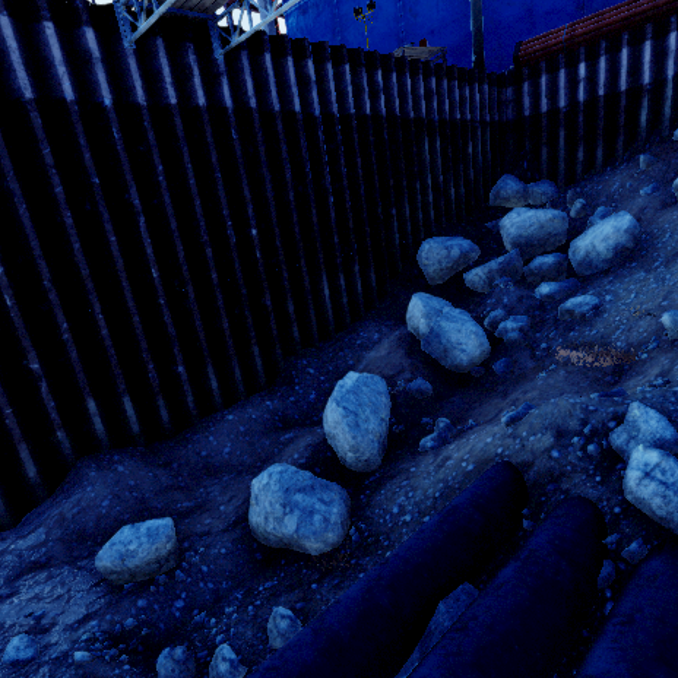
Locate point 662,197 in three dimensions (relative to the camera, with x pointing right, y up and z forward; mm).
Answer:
(6840, 2912, 10129)

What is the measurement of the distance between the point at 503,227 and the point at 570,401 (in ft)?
25.0

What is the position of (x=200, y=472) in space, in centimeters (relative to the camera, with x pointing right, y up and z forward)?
(-218, -214, 724)

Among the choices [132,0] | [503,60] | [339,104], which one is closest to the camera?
[132,0]

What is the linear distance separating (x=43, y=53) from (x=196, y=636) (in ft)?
24.7

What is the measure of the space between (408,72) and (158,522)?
10.9m

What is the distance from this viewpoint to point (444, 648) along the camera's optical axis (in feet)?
9.42

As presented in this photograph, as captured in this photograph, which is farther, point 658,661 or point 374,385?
point 374,385

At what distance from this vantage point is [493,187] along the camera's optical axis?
46.7 ft

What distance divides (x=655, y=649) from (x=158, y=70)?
29.6ft

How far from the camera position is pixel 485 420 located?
6981 millimetres

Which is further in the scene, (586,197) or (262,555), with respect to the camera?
(586,197)

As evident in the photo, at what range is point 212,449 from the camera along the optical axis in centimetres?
759

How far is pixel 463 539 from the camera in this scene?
12.8 feet

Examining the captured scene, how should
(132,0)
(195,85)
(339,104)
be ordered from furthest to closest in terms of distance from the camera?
(339,104), (195,85), (132,0)

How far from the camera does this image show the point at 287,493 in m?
5.49

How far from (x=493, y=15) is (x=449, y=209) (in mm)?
12166

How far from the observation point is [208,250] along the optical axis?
8.24 meters

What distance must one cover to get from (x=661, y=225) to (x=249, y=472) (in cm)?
901

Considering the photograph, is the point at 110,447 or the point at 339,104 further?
the point at 339,104

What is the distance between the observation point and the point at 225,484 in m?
6.97

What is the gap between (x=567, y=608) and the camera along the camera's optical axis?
3.15 m

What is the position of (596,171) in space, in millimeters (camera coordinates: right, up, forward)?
(7048, 4477, 13198)
